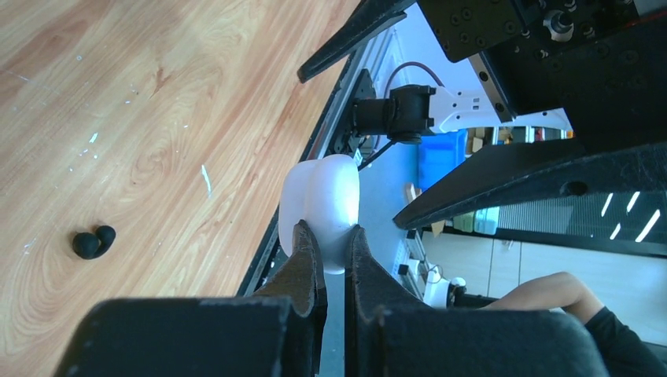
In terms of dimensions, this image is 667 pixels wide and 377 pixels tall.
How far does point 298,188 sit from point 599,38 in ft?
0.44

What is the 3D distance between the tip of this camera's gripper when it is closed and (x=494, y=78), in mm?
118

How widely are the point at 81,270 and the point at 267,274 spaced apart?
216mm

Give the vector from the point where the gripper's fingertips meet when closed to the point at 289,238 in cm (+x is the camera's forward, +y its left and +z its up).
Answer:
(1.0, 2.2, -0.4)

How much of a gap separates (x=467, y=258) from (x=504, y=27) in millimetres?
4110

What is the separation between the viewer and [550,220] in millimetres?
3795

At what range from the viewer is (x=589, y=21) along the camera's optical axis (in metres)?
0.14

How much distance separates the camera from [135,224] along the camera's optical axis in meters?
0.27

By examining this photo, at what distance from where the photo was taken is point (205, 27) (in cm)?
32.0

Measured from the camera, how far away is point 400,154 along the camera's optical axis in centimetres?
86.9

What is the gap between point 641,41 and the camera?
4.56 inches

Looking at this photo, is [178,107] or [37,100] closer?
[37,100]

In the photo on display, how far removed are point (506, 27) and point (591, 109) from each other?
5.1cm

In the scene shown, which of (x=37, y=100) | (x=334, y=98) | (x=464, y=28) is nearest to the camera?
(x=464, y=28)

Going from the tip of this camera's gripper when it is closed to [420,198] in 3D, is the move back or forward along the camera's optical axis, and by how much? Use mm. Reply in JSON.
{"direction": "forward", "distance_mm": 37}

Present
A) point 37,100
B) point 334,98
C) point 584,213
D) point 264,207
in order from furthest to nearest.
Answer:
point 584,213
point 334,98
point 264,207
point 37,100

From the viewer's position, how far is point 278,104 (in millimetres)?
426

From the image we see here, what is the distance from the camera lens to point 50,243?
0.731ft

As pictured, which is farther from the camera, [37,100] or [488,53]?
[37,100]

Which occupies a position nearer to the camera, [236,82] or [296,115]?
[236,82]

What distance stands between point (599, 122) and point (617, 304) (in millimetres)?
4133

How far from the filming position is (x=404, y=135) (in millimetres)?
548

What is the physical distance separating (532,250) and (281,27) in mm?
4053

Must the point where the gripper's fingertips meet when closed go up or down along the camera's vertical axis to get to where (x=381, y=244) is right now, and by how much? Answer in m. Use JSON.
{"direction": "down", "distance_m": 0.105}

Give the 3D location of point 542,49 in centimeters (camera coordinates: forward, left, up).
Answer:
(15.6, -9.4, 6.6)

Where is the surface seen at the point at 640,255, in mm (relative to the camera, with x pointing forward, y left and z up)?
(3344, -2992, -636)

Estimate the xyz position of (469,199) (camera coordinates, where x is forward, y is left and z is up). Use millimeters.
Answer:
(160, -62, -3)
